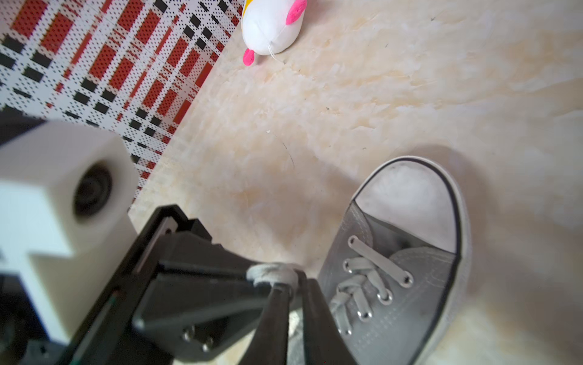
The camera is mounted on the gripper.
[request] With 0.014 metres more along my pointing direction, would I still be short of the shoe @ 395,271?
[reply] Yes.
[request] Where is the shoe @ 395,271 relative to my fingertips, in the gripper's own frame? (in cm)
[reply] Right by 6.5 centimetres, then down by 2.0 centimetres, then forward by 3.1 centimetres.
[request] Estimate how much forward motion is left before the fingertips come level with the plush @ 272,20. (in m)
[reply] Approx. 0.305 metres.
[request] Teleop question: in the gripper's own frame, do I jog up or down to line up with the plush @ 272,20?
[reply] Up.
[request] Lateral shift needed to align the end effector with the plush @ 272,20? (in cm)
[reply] Left by 3.4 centimetres.
